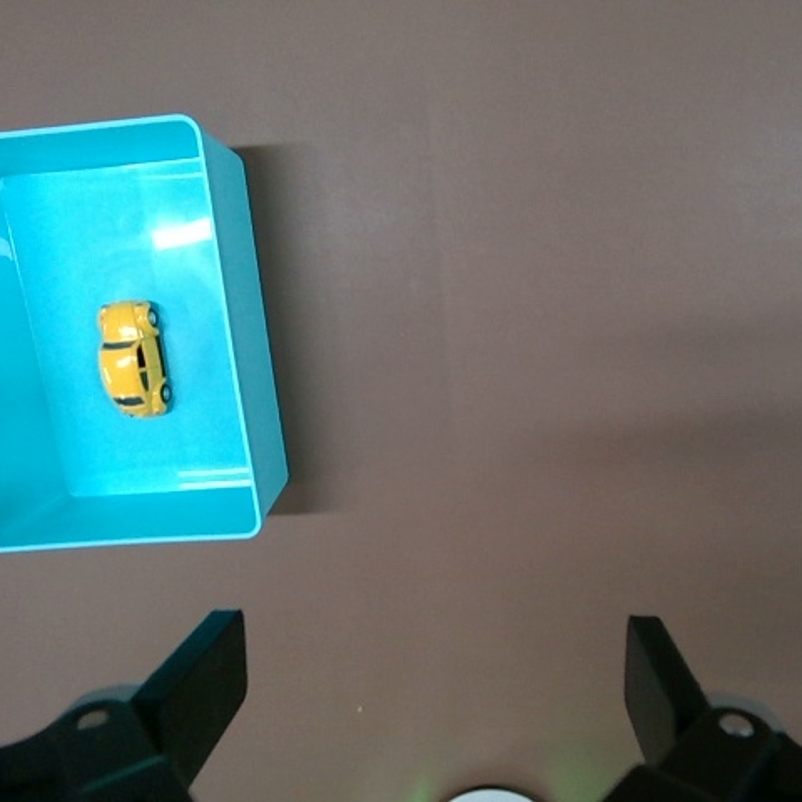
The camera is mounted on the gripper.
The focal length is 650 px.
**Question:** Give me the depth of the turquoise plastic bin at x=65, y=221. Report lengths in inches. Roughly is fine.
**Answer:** approx. 22 in

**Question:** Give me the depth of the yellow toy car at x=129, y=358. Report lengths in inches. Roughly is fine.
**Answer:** approx. 22 in

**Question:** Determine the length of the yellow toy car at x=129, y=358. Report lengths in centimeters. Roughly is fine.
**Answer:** approx. 10 cm

